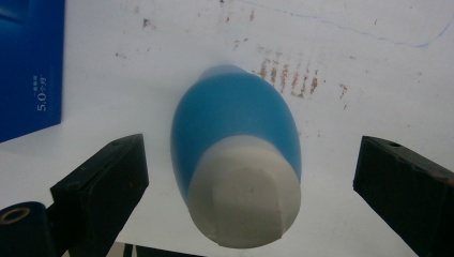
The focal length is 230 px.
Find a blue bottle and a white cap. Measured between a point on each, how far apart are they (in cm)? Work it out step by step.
Blue bottle: pixel (237, 150), depth ≈ 6.3 cm
White cap: pixel (244, 195), depth ≈ 5.6 cm
Difference in the image plane ≈ 1.0 cm
Depth difference = 6.3 − 5.6 = 0.7 cm
Straight-line distance = √(difference in the image plane² + depth difference²) = √(1.0² + 0.7²) = 1.2 cm
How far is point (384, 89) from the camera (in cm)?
25.0
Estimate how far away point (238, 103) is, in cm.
8.2
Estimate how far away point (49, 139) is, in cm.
24.9
